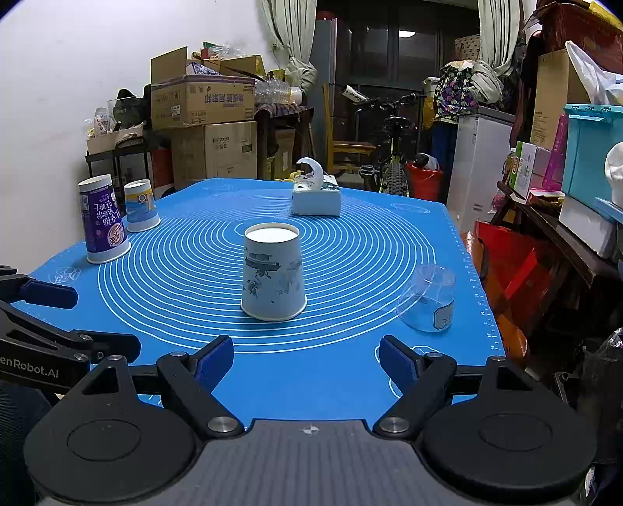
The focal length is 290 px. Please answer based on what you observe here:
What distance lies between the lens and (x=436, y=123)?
78.85 inches

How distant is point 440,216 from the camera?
1.968 ft

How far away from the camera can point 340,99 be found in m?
2.555

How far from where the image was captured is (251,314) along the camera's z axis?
28.7cm

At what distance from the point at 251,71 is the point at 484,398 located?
1688mm

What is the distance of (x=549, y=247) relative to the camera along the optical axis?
2.456 feet

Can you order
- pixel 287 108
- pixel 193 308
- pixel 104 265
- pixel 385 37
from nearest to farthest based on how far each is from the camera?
pixel 193 308
pixel 104 265
pixel 287 108
pixel 385 37

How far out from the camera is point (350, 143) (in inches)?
90.21

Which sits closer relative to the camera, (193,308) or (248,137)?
(193,308)

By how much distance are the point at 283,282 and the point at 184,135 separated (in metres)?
1.231

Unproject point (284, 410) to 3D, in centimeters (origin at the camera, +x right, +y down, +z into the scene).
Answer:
(-1.8, 10.0, 19.7)

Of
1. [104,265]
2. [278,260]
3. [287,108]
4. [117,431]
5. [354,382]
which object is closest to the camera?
[117,431]

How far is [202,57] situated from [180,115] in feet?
3.106

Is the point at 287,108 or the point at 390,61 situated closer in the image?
the point at 287,108

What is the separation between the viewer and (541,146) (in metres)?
0.775

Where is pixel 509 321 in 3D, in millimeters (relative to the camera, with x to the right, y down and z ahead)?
(569, 135, 679)

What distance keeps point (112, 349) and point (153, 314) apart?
0.155 meters

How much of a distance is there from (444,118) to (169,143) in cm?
188.0

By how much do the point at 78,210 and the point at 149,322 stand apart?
1.427 m

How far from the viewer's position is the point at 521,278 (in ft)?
2.449

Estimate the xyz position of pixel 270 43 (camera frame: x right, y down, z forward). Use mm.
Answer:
(-320, -1901, 1832)

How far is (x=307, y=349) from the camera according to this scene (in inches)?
9.97

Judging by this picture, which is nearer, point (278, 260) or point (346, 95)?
point (278, 260)
